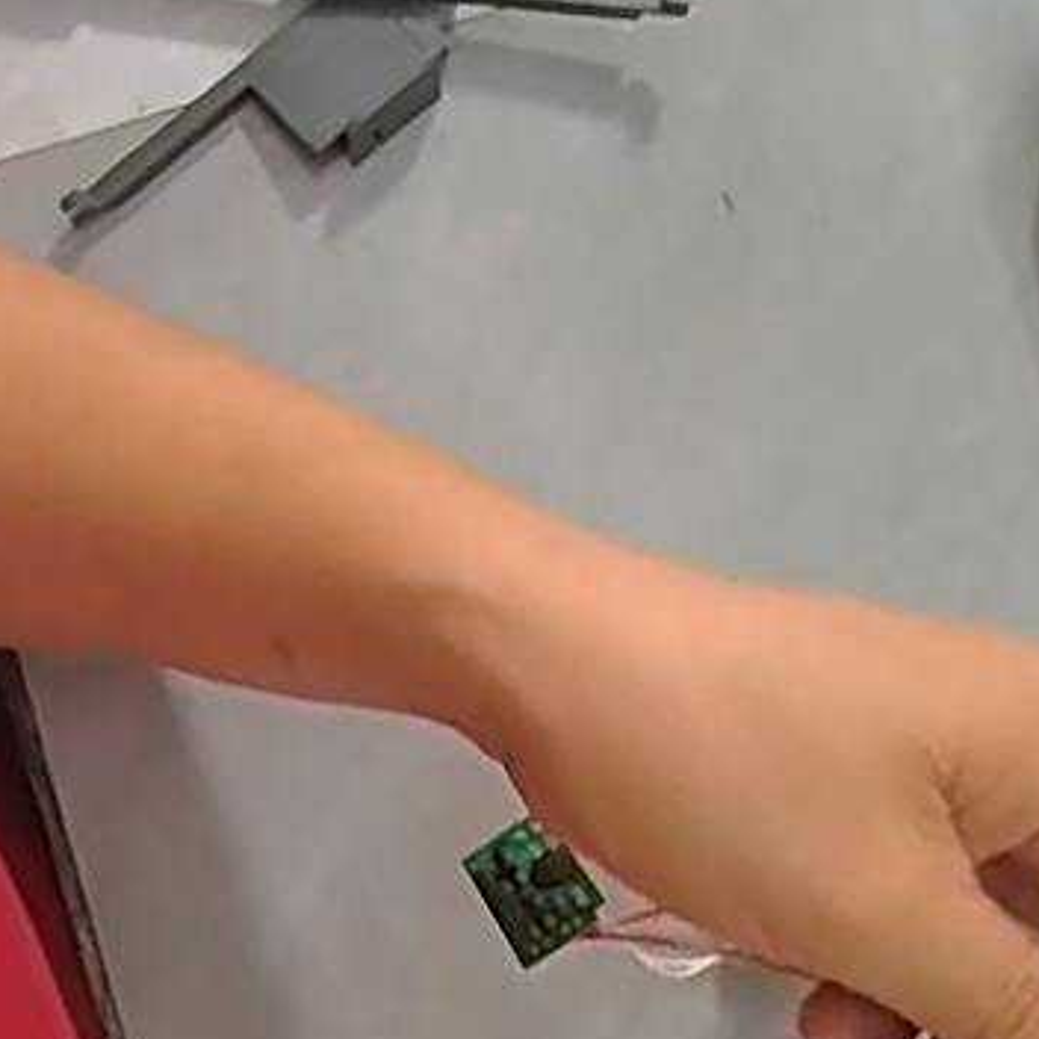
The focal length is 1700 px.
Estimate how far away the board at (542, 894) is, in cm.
30.9
